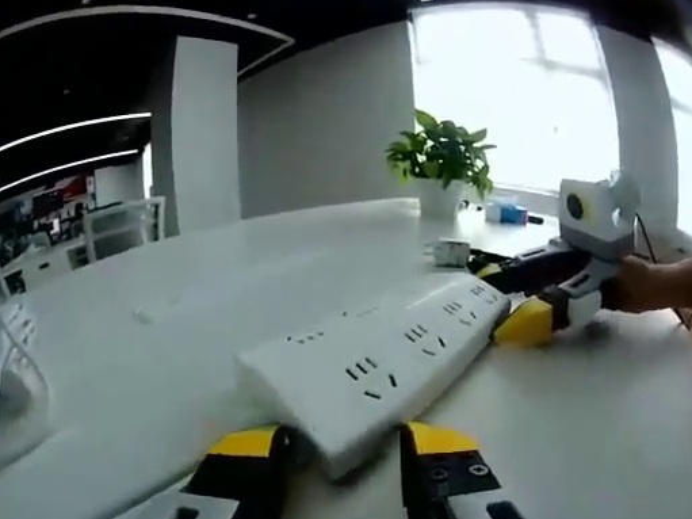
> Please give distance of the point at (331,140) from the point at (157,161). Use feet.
5.7 feet
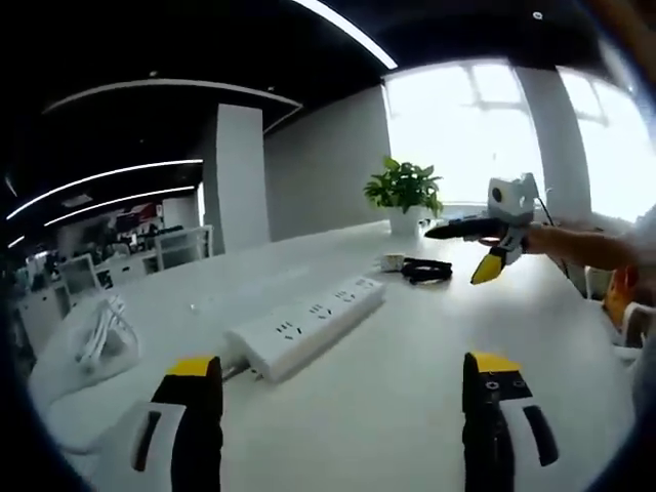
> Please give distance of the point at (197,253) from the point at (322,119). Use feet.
7.5 feet
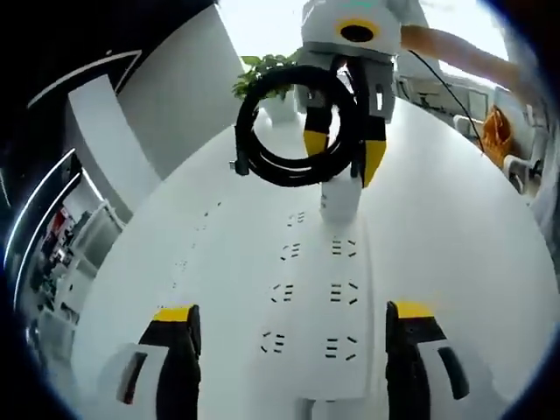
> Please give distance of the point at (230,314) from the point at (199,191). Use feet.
1.2 feet
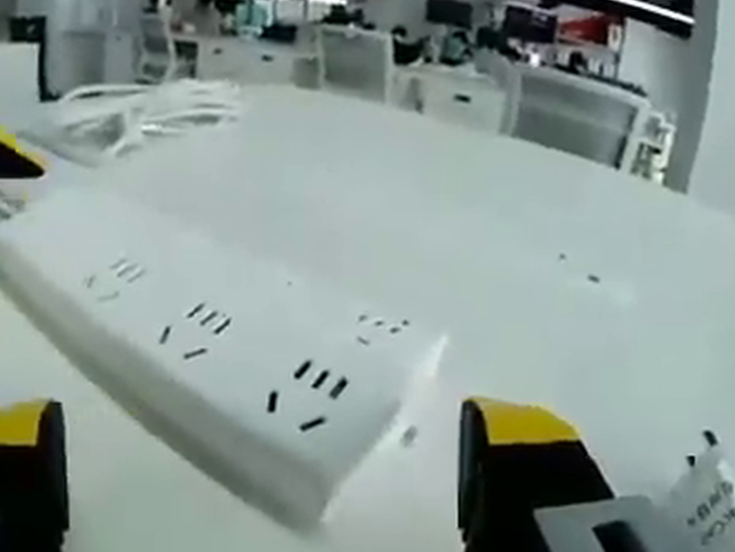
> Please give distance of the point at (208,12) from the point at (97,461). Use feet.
16.0 feet
